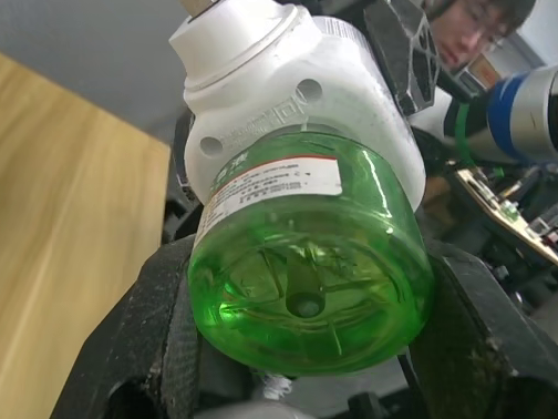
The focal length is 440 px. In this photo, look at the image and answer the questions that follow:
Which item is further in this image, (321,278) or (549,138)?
(549,138)

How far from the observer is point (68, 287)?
12.54 inches

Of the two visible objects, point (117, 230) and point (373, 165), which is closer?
point (373, 165)

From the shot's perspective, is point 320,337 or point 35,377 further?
point 35,377

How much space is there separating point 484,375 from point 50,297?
0.312 meters

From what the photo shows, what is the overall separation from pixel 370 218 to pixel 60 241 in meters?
0.337

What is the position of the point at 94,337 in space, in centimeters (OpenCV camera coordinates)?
(-2.7, 1.9, 6.2)

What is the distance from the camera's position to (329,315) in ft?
0.255

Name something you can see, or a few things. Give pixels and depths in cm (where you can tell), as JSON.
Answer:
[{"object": "heater", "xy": [282, 90], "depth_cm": 9.2}, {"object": "person", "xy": [477, 1]}, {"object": "bottle", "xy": [309, 253], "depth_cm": 7.0}]

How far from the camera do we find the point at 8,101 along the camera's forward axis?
0.418 m

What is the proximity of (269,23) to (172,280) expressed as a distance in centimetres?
5.7

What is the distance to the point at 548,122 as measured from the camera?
29.4 cm

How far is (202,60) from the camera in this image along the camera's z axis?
0.304 ft

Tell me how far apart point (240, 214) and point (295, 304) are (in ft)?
0.063

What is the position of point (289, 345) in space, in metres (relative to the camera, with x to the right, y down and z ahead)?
(0.002, 0.025, 0.081)

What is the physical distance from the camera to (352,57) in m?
0.095

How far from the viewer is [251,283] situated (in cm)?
7.4

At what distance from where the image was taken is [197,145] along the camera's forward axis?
98mm
